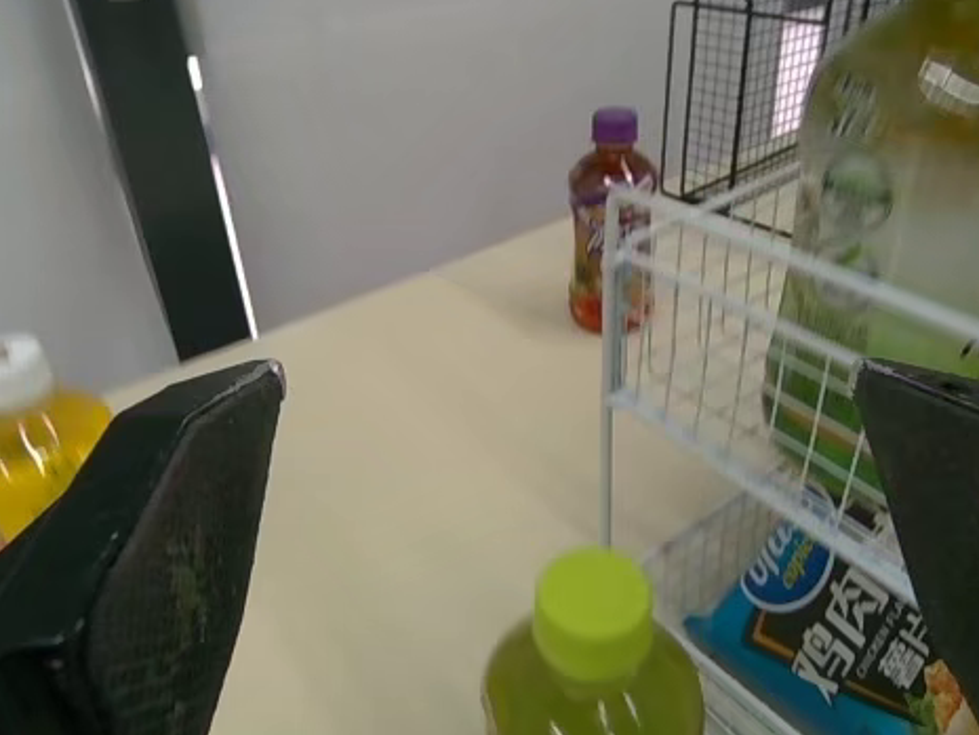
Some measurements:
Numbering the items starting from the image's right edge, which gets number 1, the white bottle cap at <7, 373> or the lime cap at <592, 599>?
the lime cap
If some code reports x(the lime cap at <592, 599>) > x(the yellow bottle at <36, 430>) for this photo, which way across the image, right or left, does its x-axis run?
right
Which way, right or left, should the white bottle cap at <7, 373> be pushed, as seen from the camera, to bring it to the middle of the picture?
right
